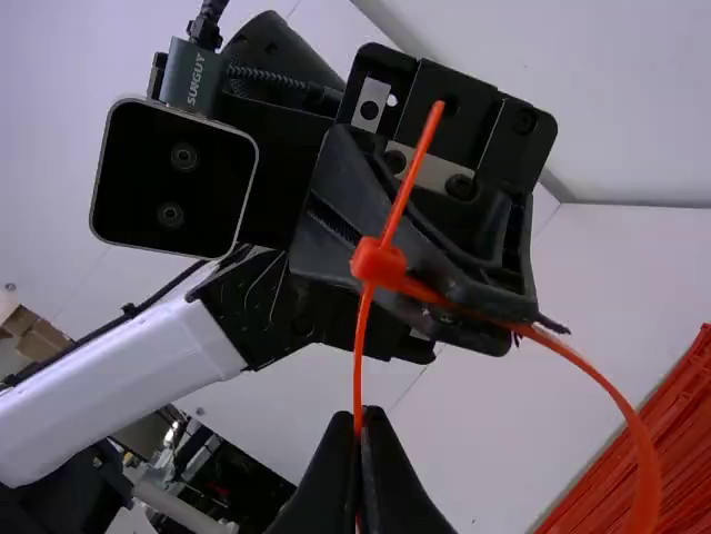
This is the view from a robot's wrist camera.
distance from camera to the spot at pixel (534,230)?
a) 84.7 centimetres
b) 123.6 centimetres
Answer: a) 84.7 centimetres
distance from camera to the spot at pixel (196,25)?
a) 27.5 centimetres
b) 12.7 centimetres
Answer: b) 12.7 centimetres
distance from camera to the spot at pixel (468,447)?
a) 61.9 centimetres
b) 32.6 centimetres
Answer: a) 61.9 centimetres
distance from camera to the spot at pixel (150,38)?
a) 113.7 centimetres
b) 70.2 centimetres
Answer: b) 70.2 centimetres
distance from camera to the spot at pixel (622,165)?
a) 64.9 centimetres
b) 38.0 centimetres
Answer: a) 64.9 centimetres
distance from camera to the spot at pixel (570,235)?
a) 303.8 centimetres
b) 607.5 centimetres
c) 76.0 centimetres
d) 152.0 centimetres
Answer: c) 76.0 centimetres
